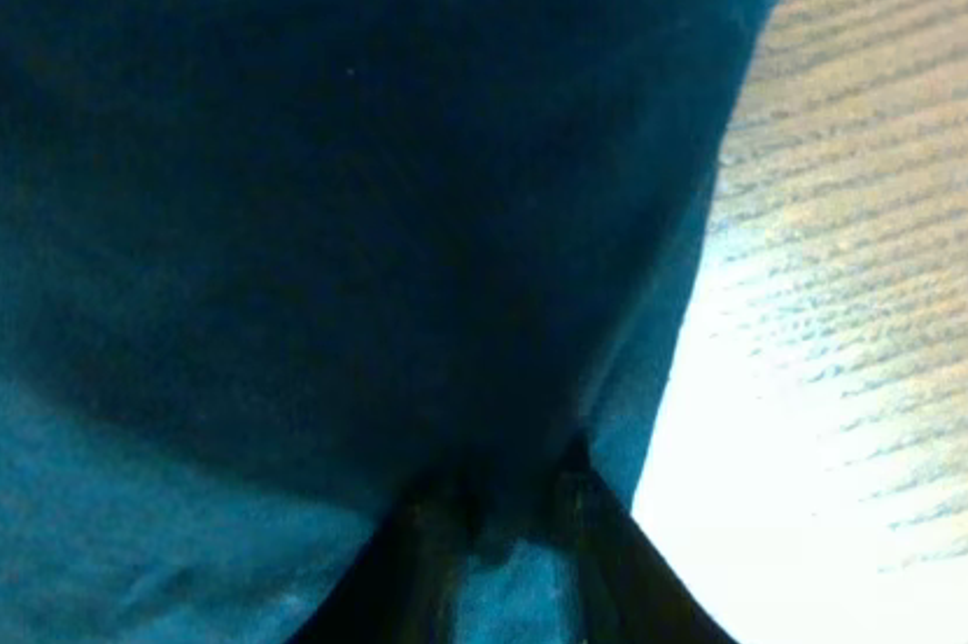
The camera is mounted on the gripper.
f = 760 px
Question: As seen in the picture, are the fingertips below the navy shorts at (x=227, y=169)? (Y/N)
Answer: Y.

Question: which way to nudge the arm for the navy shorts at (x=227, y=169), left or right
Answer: Left, that's it.

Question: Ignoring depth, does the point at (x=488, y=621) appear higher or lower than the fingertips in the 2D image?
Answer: The point at (x=488, y=621) is lower in the 2D image.

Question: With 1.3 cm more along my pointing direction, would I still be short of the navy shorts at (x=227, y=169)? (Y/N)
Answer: Y

